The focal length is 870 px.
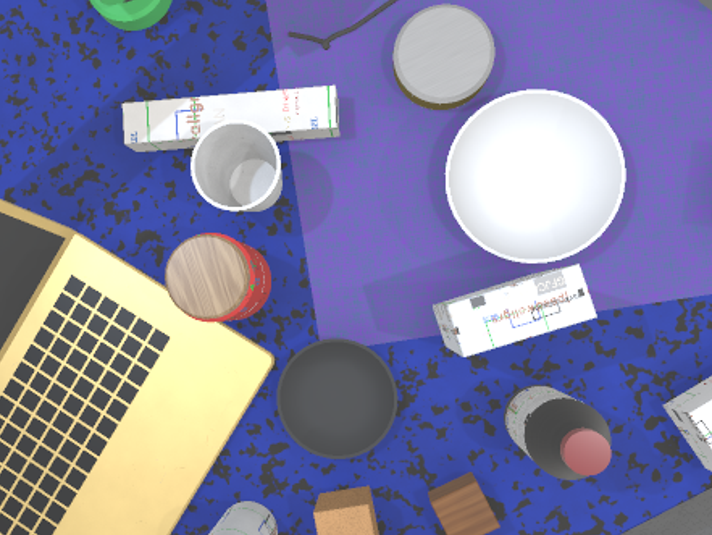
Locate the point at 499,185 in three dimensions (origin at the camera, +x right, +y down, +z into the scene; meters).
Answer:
(0.124, -0.072, 0.788)

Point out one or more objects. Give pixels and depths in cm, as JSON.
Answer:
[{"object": "box", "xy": [201, 113], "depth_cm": 75.8}, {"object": "bottle", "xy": [557, 432], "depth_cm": 62.6}]

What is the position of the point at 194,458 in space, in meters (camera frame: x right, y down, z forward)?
(-0.147, 0.174, 0.777)

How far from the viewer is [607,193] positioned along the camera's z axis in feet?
2.501

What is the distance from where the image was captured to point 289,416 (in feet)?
2.537

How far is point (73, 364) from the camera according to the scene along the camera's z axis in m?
0.783

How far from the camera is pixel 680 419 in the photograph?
750 millimetres

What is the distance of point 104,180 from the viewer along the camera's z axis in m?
0.803

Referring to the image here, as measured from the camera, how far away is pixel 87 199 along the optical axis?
802mm

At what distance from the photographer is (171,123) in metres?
0.759

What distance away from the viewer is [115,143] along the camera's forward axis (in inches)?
31.65
